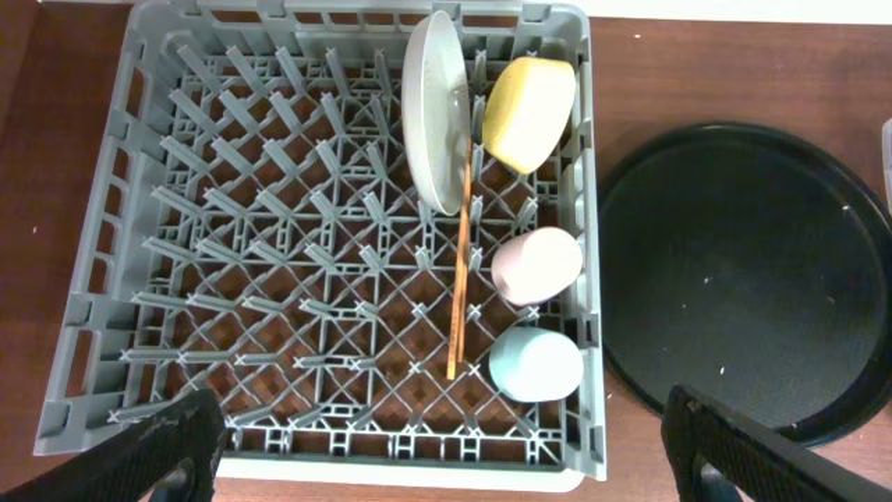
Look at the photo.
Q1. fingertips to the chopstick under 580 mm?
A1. yes

